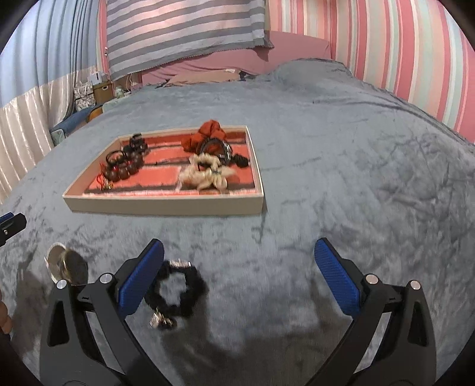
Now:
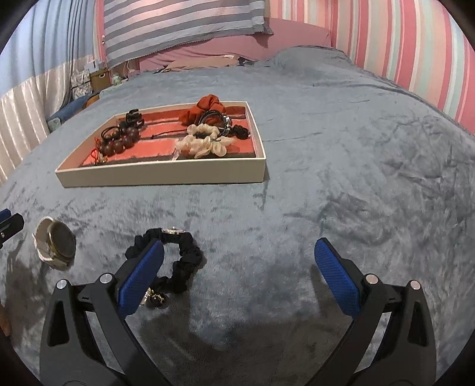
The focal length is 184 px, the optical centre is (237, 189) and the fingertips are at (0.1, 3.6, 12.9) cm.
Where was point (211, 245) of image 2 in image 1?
[212, 276]
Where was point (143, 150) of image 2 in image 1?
[147, 178]
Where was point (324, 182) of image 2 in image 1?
[318, 214]
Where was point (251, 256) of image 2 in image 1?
[248, 286]
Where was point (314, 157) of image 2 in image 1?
[311, 186]
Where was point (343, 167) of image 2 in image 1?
[339, 195]
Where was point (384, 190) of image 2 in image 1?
[377, 217]
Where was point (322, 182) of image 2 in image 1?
[317, 214]
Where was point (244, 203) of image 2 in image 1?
[243, 236]
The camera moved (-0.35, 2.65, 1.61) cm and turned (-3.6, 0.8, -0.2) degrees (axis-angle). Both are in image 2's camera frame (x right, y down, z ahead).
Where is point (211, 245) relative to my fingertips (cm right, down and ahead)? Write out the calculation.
In image 1: (212, 276)
Lens distortion: too large to triangulate
Estimated depth ≈ 15.7 cm
Right of the camera ≈ -2.3 cm
Down from the camera ≈ 5.0 cm
Offset = (right, down, depth) − fingertips = (-2.3, 5.0, 15.7) − (0.1, 3.6, 12.9) = (-2.4, 1.4, 2.8) cm
If I closed now, would that point be between the fingertips? no
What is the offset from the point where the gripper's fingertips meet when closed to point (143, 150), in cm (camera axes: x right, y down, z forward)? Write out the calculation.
In image 1: (147, 178)
Lens distortion: too large to triangulate
Estimated depth ≈ 28.0 cm
Right of the camera ≈ -16.0 cm
Down from the camera ≈ -6.6 cm
Offset = (right, down, depth) − fingertips = (-16.0, -6.6, 28.0) − (0.1, 3.6, 12.9) = (-16.1, -10.2, 15.1) cm
If I closed now, would that point be between the fingertips? no
